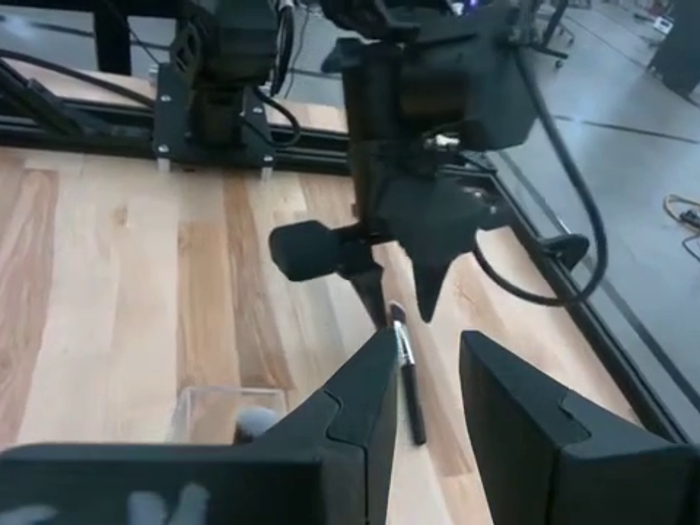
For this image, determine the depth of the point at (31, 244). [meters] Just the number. 0.393
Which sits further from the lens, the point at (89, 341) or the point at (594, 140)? point at (594, 140)
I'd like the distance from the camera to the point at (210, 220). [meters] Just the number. 0.466
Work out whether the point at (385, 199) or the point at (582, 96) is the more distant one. point at (582, 96)
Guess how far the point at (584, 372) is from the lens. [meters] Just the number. 0.444
